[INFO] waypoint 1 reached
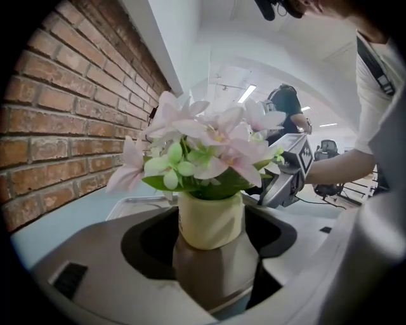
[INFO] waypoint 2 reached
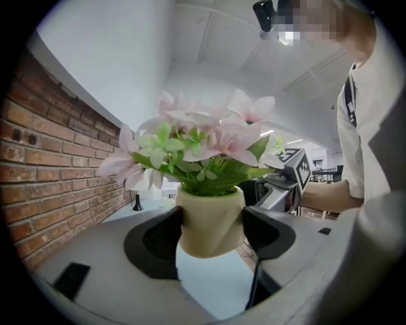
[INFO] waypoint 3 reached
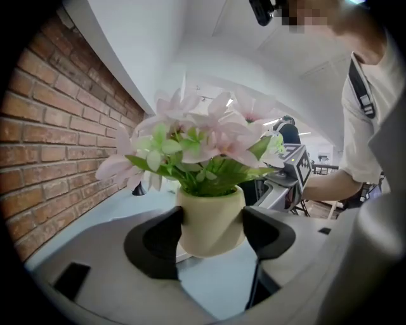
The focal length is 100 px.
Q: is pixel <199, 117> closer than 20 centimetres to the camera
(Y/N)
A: Y.
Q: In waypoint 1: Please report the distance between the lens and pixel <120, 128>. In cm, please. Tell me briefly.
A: The image puts pixel <120, 128> at a depth of 31.0 centimetres.
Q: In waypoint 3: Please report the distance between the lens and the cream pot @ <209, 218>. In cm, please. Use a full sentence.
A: The image puts the cream pot @ <209, 218> at a depth of 9.1 centimetres.
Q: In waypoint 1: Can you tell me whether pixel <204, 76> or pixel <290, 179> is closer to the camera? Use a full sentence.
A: Comparing how far pixel <204, 76> and pixel <290, 179> are from the camera, the nearer is pixel <290, 179>.
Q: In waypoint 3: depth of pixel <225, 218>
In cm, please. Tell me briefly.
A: Pixel <225, 218> is at a depth of 9.2 centimetres.
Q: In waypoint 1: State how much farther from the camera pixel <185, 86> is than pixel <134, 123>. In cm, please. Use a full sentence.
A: The difference in camera distance, pixel <185, 86> minus pixel <134, 123>, is 33.7 centimetres.
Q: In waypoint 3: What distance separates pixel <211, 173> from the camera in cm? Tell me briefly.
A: Along the camera's viewing axis, pixel <211, 173> is 9.5 centimetres out.
